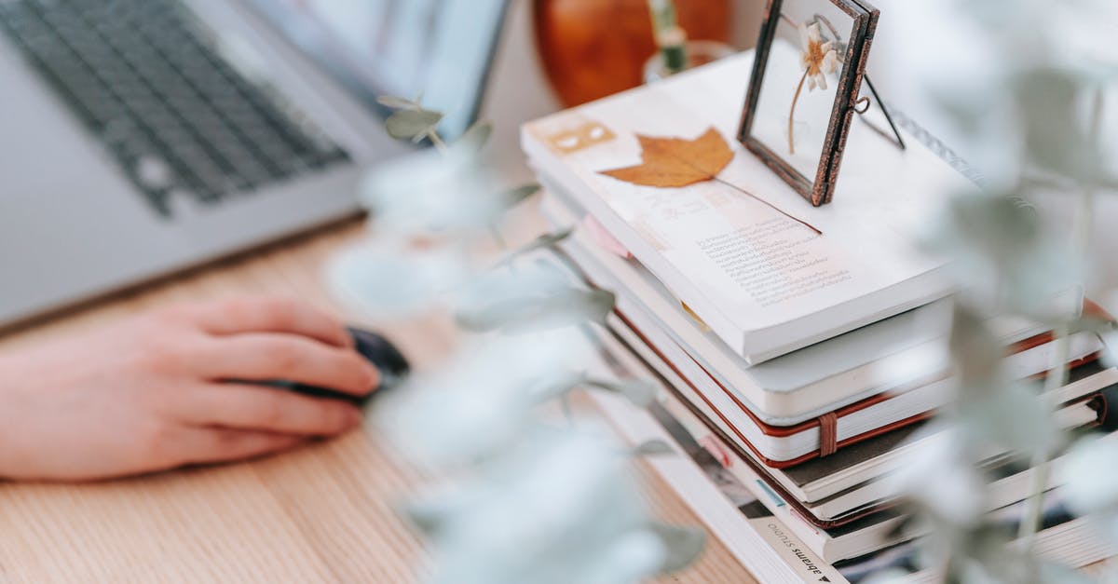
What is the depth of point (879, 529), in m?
1.13
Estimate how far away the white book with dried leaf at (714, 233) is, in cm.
110.9
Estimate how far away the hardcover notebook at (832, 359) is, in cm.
107.1
